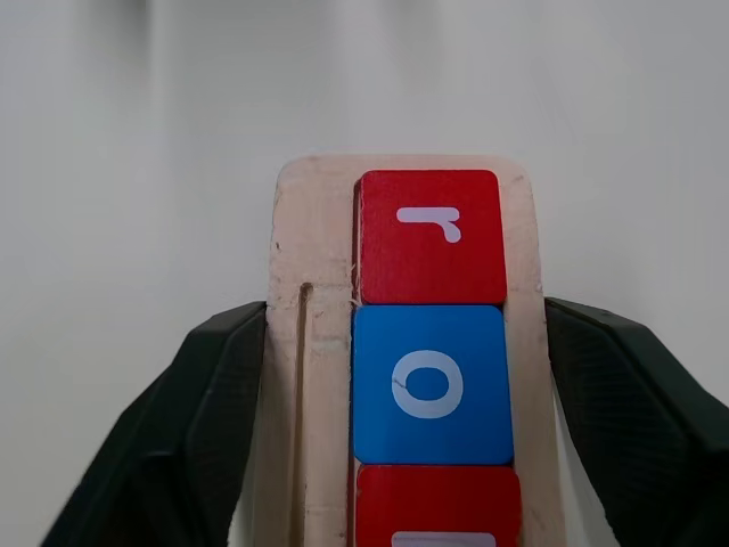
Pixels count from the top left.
1. What's the z-distance of the surface at x=486, y=264 from the camera?
[1] 2.5 centimetres
[2] 18.0 centimetres
[3] 9.3 centimetres
[4] 4.8 centimetres
3
2. What's the z-distance of the surface at x=456, y=60 from the camera?
[1] 14.5 centimetres
[2] 7.3 centimetres
[3] 3.7 centimetres
[4] 28.8 centimetres
1
3. What's the z-distance of the surface at x=448, y=73 from the camera?
[1] 8.6 centimetres
[2] 14.4 centimetres
[3] 24.1 centimetres
[4] 40.4 centimetres
2
4. What's the z-distance of the surface at x=460, y=37 from the camera?
[1] 14.7 centimetres
[2] 23.4 centimetres
1
5. What's the z-distance of the surface at x=532, y=223 from the camera?
[1] 5.6 centimetres
[2] 10.1 centimetres
[3] 18.0 centimetres
2
6. What's the z-distance of the surface at x=623, y=366 from the camera?
[1] 13.5 centimetres
[2] 7.0 centimetres
2
7. How far away from the viewer does the surface at x=395, y=30 sit?
[1] 14.8 centimetres
[2] 25.8 centimetres
1
8. What's the as-the-crow-flies distance from the surface at x=532, y=223 to the surface at x=395, y=30?
[1] 2.8 centimetres
[2] 15.6 centimetres
[3] 8.8 centimetres
[4] 5.0 centimetres
3
